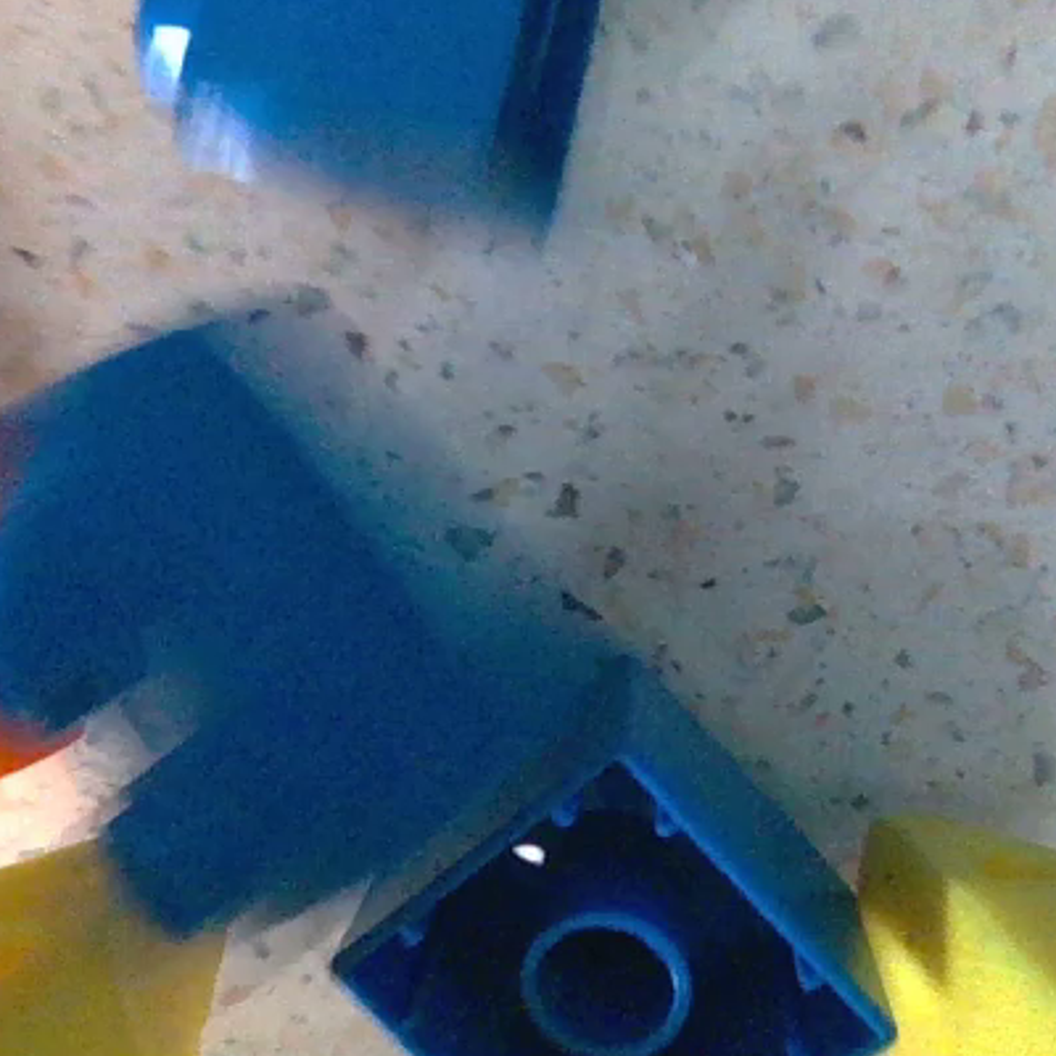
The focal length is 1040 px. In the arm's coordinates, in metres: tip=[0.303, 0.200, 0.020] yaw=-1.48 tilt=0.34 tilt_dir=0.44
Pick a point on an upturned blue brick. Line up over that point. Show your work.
Upturned blue brick: pixel (613, 954)
Spot straight below the gripper: (539, 872)
Error right in the image: about 0.007 m
Error up in the image: about -0.005 m
Image right, in the arm's axes = (cos(yaw), sin(yaw)) = (cos(-1.48), sin(-1.48)) = (0.091, -0.996)
Image up, in the arm's axes = (-sin(yaw), cos(yaw)) = (0.996, 0.091)
Move = error right * image right + error up * image up = 0.007 * (0.091, -0.996) + (-0.005) * (0.996, 0.091) = (-0.004, -0.007) m
Target = tip + move = (0.303, 0.200) + (-0.004, -0.007) = (0.299, 0.193) m
Length of the move = sqrt((-0.004)^2 + (-0.007)^2) = 0.008 m
Lined up to begin with (within 0.02 m)? 0.008 < 0.02, so yes
